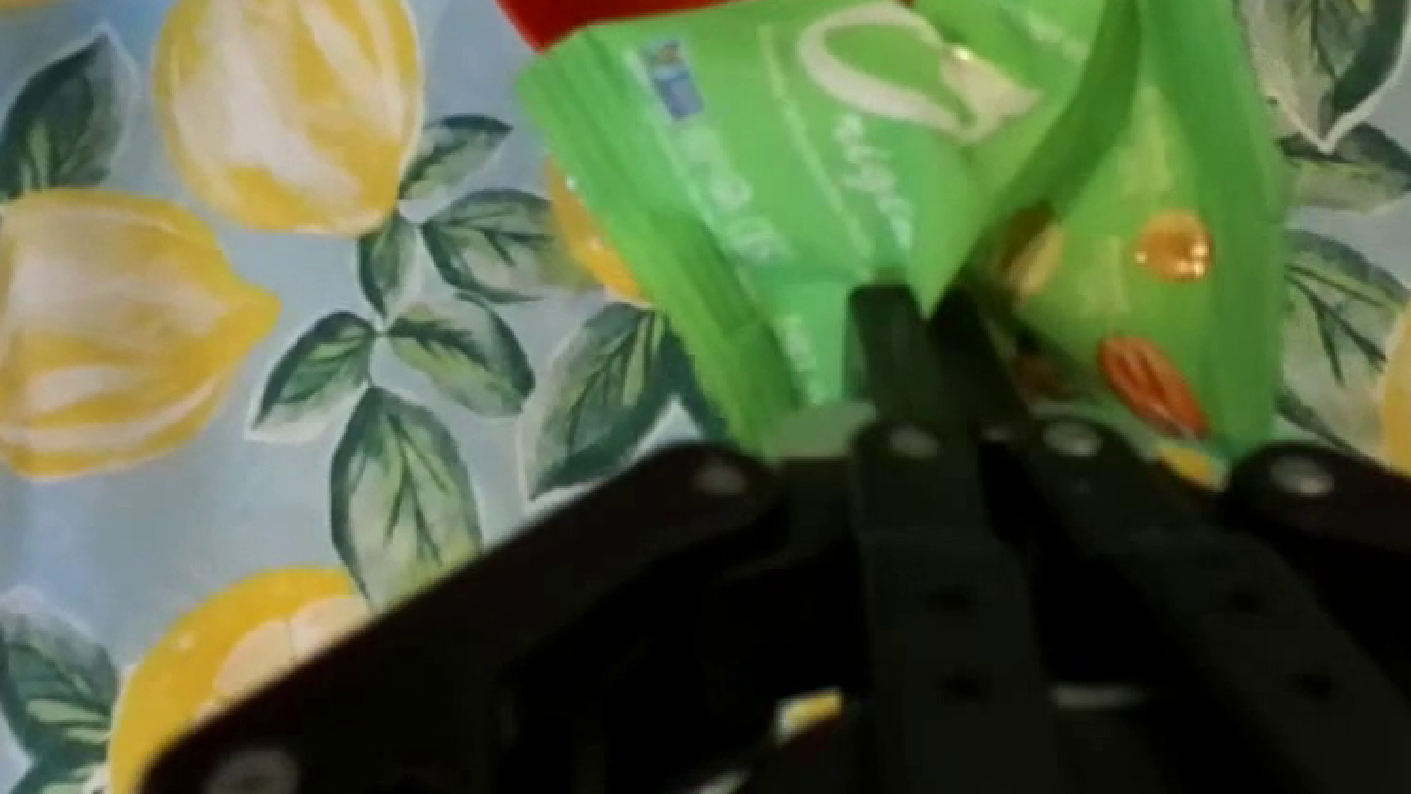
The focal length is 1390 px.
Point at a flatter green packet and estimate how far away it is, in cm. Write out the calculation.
Pixel: (820, 142)
Edge pixels: (694, 368), (1242, 43)
Apparent span = sqrt((1242 - 694)**2 + (368 - 43)**2) = 637 px
True span ~ 7.3 cm
Distance = focal length * true span / apparent span = 1390 * 7.3 / 637 = 15.9 cm
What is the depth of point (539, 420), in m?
0.289
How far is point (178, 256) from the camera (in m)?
0.324
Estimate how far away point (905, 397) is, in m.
0.138
